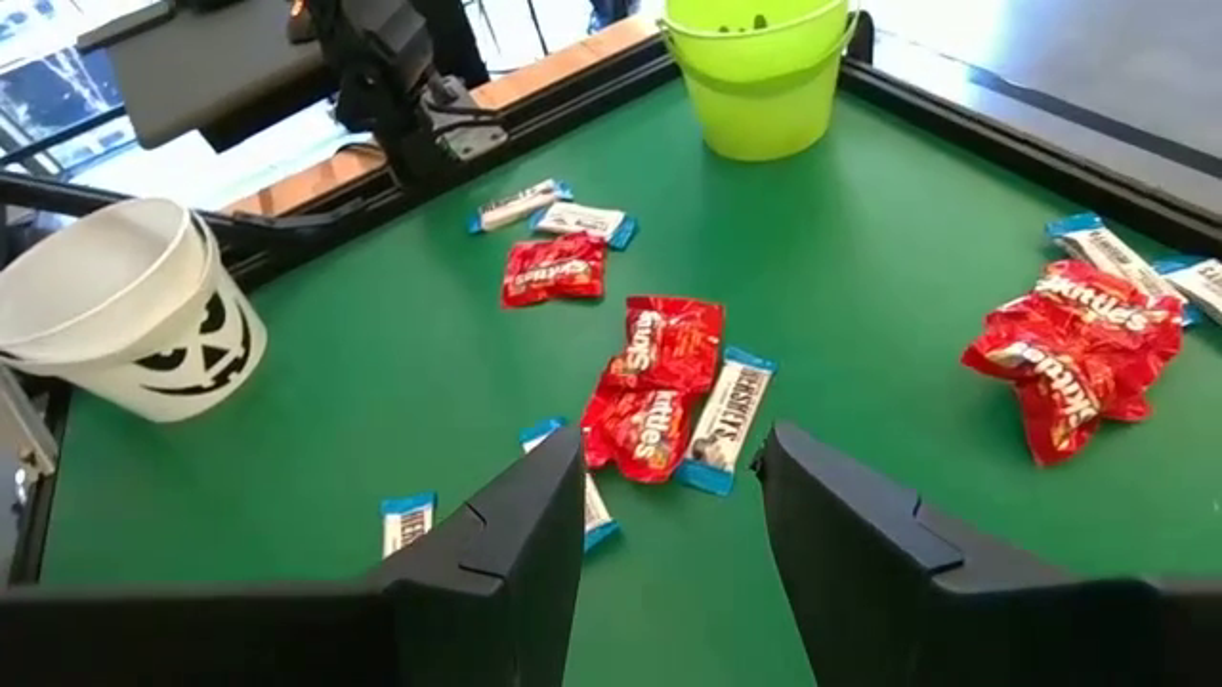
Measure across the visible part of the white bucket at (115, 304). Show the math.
Real size ~ 16.5 cm
Edges: (67, 227), (176, 420)
Apparent size = sqrt((176 - 67)**2 + (420 - 227)**2) = 222 px
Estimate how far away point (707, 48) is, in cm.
45.5
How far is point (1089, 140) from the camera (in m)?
1.699
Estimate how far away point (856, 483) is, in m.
0.080
